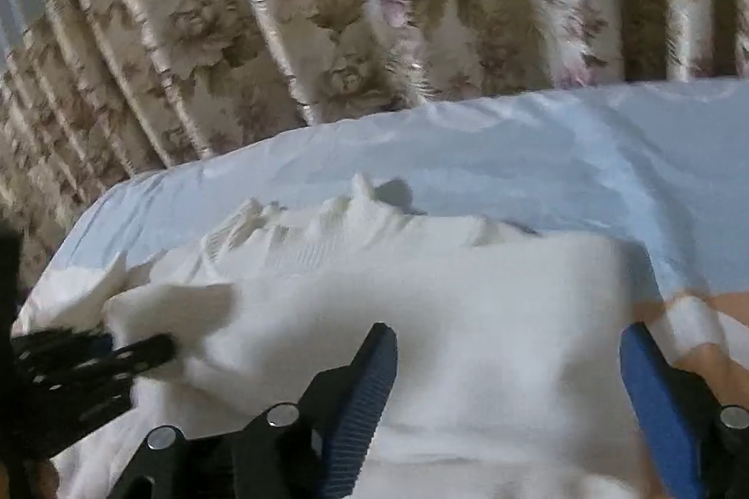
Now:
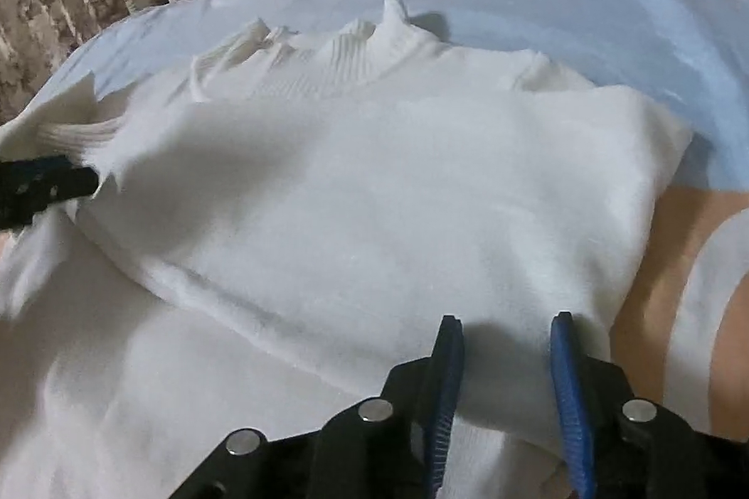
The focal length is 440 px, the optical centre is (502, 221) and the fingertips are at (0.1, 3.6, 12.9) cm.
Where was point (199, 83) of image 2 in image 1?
[212, 262]
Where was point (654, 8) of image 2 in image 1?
[579, 134]
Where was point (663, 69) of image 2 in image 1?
[589, 197]
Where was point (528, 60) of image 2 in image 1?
[475, 224]
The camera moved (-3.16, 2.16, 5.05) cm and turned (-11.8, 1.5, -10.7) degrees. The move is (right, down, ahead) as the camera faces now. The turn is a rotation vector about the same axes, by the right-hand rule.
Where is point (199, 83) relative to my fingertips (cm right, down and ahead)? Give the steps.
Same point in image 1: (212, 262)
Lens distortion: too large to triangulate
Depth by eye ~ 23.7 cm
Right of the camera ~ -20.7 cm
Down from the camera ~ -9.5 cm
From the fingertips = (right, down, depth) - fingertips = (-20.7, -9.5, 23.7) - (0.1, 3.6, 12.9) = (-20.8, -13.1, 10.8) cm
Between the fingers? no
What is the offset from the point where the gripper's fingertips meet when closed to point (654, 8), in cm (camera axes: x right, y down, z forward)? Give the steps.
Same point in image 1: (579, 134)
Lens distortion: too large to triangulate
Depth by eye ~ 25.2 cm
Right of the camera ~ 9.9 cm
Down from the camera ~ -14.0 cm
From the fingertips = (right, down, depth) - fingertips = (9.9, -14.0, 25.2) - (0.1, 3.6, 12.9) = (9.8, -17.6, 12.3) cm
Between the fingers? no
